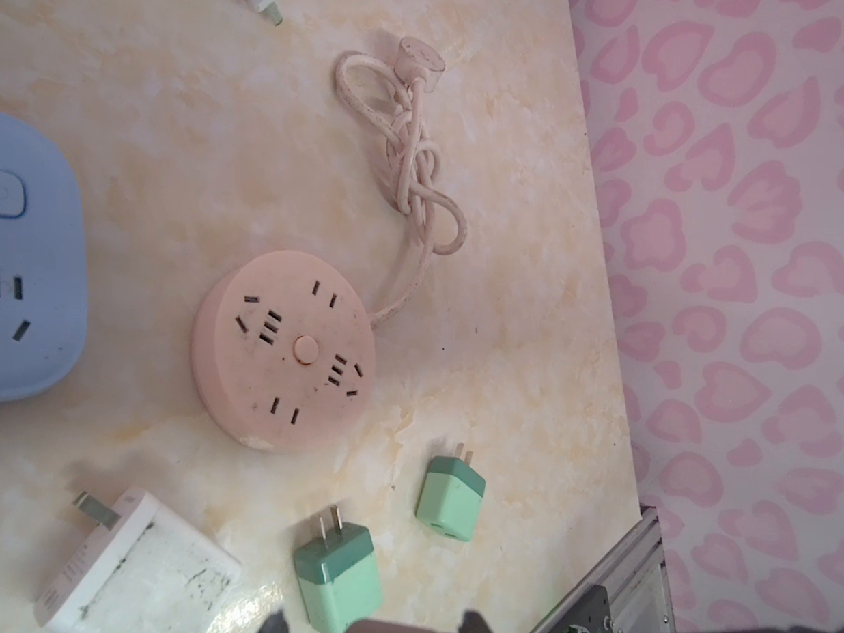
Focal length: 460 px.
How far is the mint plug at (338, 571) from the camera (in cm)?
25.3
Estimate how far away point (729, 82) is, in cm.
53.3
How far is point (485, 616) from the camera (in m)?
0.37
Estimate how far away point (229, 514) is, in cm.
23.7
